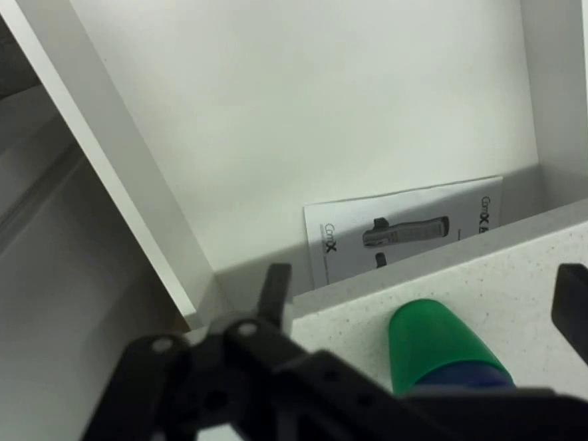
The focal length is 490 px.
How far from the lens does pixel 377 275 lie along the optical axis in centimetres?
38.1

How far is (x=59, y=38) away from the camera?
0.370 m

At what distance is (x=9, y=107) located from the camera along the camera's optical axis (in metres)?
0.823

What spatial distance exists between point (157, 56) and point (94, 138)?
0.111 metres

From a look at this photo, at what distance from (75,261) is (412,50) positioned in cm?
38.7

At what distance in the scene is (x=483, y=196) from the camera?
1.674 feet

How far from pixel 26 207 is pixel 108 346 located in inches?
6.25

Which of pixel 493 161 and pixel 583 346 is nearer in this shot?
pixel 583 346

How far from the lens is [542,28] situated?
0.408 meters

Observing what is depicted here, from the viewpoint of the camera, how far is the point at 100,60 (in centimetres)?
43.6

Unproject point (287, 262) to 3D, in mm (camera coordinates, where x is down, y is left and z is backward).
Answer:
(46, 7, -536)

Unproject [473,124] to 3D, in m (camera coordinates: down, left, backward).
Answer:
(-0.096, -0.180, -0.477)

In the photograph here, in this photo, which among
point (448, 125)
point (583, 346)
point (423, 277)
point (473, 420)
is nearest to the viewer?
point (473, 420)

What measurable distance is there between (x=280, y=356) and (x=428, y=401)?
0.031 metres

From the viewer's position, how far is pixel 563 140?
1.443 ft

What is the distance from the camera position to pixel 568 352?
40.6 cm

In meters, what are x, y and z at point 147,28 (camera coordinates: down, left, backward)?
(-0.164, 0.125, -0.427)

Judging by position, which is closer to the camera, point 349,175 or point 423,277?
point 423,277

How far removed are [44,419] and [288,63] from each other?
36.0 centimetres

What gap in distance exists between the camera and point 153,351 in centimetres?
10.7

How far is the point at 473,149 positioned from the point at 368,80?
133 millimetres

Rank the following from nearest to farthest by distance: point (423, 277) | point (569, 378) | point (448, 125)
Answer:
point (423, 277) → point (569, 378) → point (448, 125)

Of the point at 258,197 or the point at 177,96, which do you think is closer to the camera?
the point at 177,96
